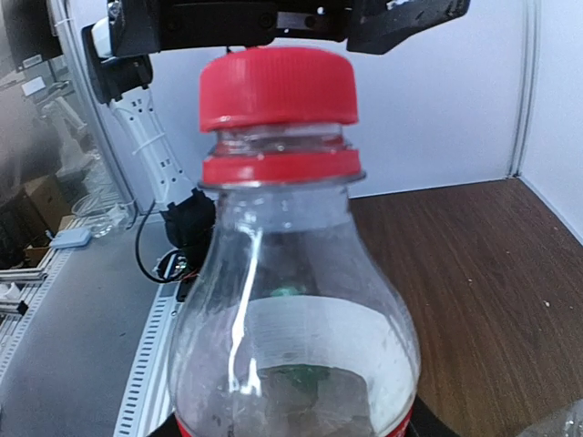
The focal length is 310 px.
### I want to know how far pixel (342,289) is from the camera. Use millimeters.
Maybe 59 millimeters.

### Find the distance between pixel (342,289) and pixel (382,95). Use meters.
My estimate is 0.608 meters.

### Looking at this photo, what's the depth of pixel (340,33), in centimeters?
13.9 centimeters, roughly.

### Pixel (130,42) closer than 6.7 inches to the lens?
Yep.

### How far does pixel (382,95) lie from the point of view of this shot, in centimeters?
It's 58.2 centimeters away.

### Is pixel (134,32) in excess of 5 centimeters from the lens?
Yep.

